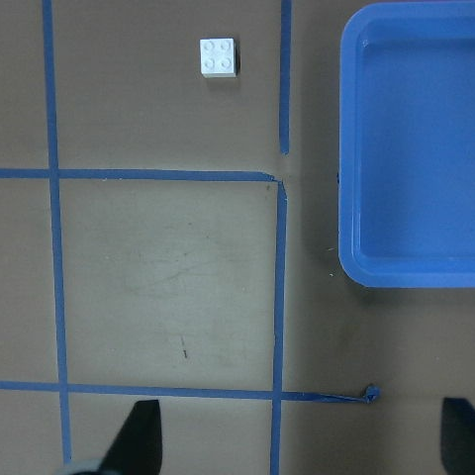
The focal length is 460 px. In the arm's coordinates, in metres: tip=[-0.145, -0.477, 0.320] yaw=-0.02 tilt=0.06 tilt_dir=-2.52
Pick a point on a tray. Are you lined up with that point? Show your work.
Tray: pixel (463, 148)
Where the gripper would land: (293, 250)
Gap right in the image ≈ 0.170 m
Gap up in the image ≈ 0.104 m
Image right, in the arm's axes = (cos(yaw), sin(yaw)) = (cos(-0.02), sin(-0.02)) = (1.000, -0.020)
Image up, in the arm's axes = (-sin(yaw), cos(yaw)) = (0.020, 1.000)
Move = gap right * image right + gap up * image up = 0.170 * (1.000, -0.020) + 0.104 * (0.020, 1.000) = (0.172, 0.101) m
Goal = tip + move = (-0.145, -0.477) + (0.172, 0.101) = (0.027, -0.376) m
Length of the move = sqrt(0.172^2 + 0.101^2) = 0.199 m
Lined up (within 0.02 m)? 0.199 >= 0.02, so no
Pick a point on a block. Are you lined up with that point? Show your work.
Block: pixel (218, 57)
Where the gripper would land: (293, 250)
Gap right in the image ≈ -0.074 m
Gap up in the image ≈ 0.194 m
Image right, in the arm's axes = (cos(yaw), sin(yaw)) = (cos(-0.02), sin(-0.02)) = (1.000, -0.020)
Image up, in the arm's axes = (-sin(yaw), cos(yaw)) = (0.020, 1.000)
Move = gap right * image right + gap up * image up = -0.074 * (1.000, -0.020) + 0.194 * (0.020, 1.000) = (-0.070, 0.195) m
Goal = tip + move = (-0.145, -0.477) + (-0.070, 0.195) = (-0.215, -0.282) m
Length of the move = sqrt((-0.070)^2 + 0.195^2) = 0.207 m
Lined up (within 0.02 m)? 0.207 >= 0.02, so no
